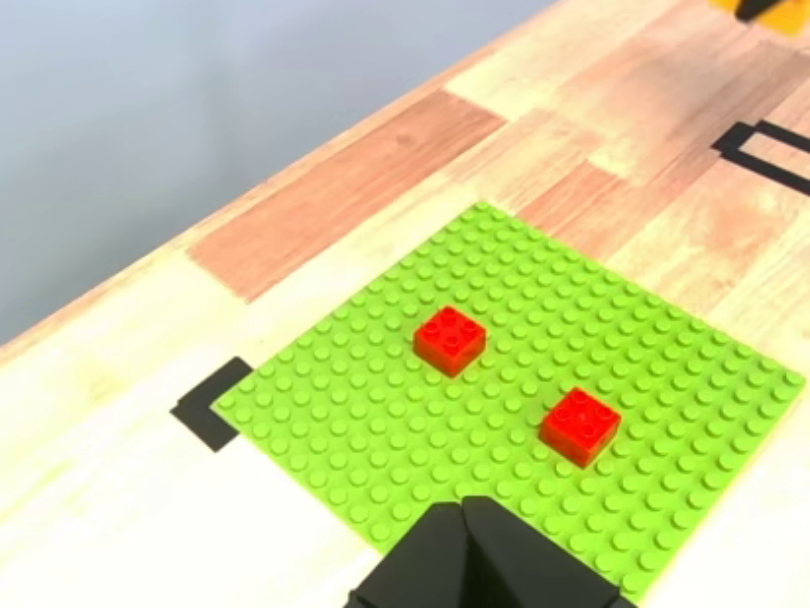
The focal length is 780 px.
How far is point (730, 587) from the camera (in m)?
0.39
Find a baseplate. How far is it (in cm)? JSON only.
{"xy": [382, 435], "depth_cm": 44.6}
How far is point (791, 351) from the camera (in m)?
0.48
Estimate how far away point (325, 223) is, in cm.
56.7
